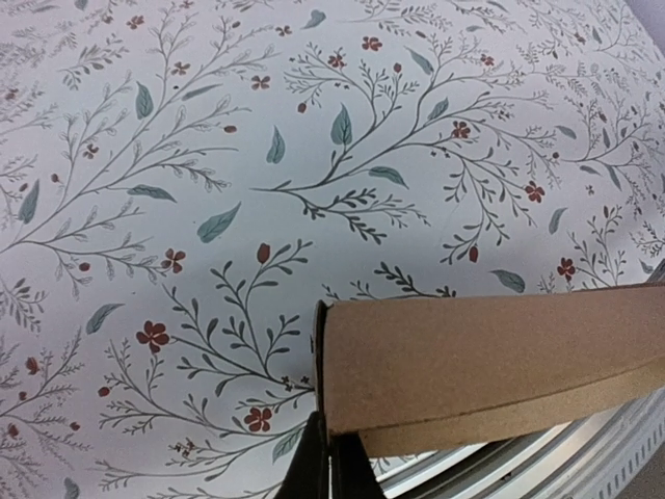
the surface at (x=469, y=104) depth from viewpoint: 243 mm
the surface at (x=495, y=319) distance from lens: 113 mm
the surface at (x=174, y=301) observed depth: 189 mm
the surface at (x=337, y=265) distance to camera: 206 mm
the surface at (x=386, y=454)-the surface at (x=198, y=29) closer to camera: the surface at (x=386, y=454)
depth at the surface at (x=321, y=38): 239 mm
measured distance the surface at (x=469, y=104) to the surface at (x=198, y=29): 218 mm
